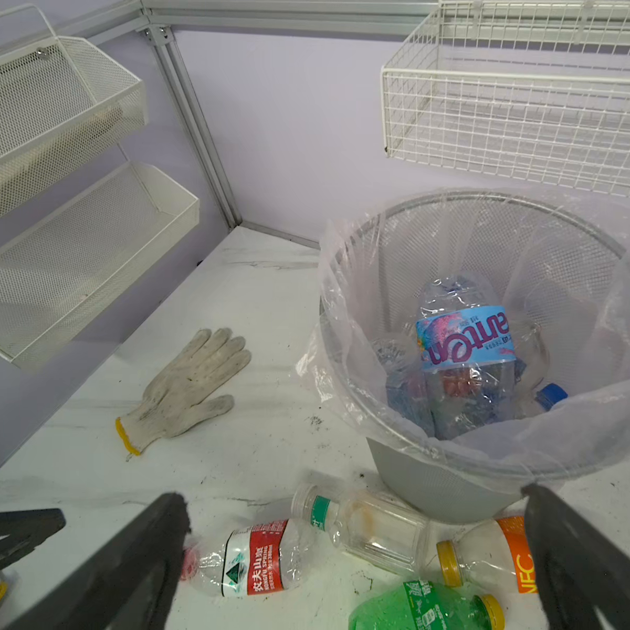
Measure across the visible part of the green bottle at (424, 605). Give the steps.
Actual size ≈ 14.3 cm
Edges: (360, 605), (499, 605)
Size in pixels = 499 − 360 = 139 px
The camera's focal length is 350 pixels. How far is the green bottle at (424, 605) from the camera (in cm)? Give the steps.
Distance from the camera = focal length × actual size / size in pixels = 350 × 14.3 / 139 = 36.0 cm
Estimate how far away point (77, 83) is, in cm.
50.6
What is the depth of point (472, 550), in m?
0.382
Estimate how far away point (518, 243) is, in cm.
36.8
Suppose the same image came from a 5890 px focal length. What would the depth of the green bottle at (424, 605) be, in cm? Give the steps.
Distance from the camera = focal length × actual size / size in pixels = 5890 × 14.3 / 139 = 605.9 cm
